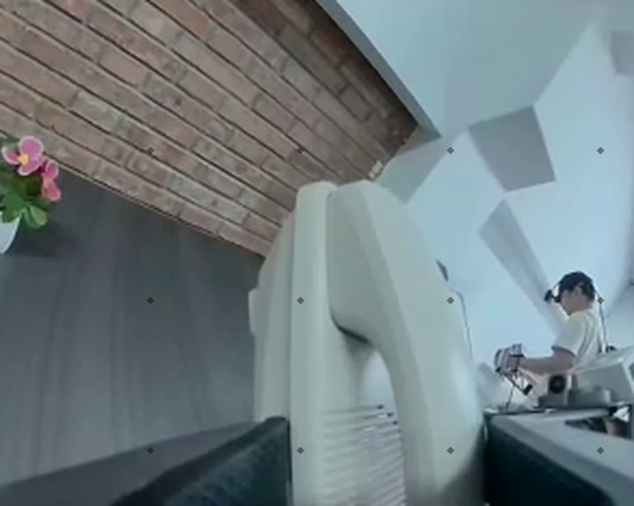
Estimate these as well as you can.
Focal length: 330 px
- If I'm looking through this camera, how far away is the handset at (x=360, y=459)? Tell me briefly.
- The camera is 9.0 cm from the handset at (x=360, y=459).
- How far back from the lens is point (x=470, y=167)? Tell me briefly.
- Somewhere near 98.4 cm.
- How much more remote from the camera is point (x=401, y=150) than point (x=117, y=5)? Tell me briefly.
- That's about 48.3 cm.
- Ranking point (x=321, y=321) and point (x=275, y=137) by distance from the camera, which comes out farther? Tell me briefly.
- point (x=275, y=137)
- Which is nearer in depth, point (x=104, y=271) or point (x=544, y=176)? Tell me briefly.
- Point (x=104, y=271).
